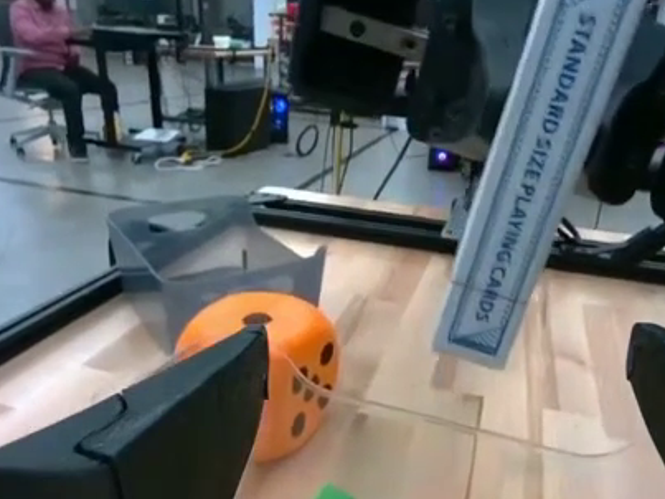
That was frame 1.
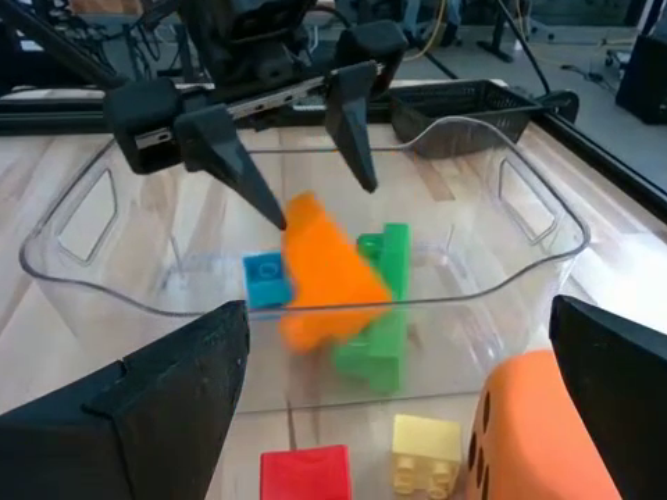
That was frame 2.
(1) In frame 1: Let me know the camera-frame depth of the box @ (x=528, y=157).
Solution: 0.11 meters or so.
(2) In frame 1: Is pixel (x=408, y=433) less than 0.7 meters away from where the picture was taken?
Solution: yes
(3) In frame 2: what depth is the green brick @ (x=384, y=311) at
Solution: Estimated at 0.20 meters.
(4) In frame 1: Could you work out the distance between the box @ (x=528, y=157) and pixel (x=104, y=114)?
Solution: Around 4.59 meters.
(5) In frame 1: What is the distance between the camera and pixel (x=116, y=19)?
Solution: Roughly 3.93 meters.
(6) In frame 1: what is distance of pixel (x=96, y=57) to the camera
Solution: Estimated at 3.97 meters.
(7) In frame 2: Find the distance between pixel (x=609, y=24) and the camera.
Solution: Approximately 4.64 meters.
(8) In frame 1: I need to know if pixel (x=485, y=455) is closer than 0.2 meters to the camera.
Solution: no
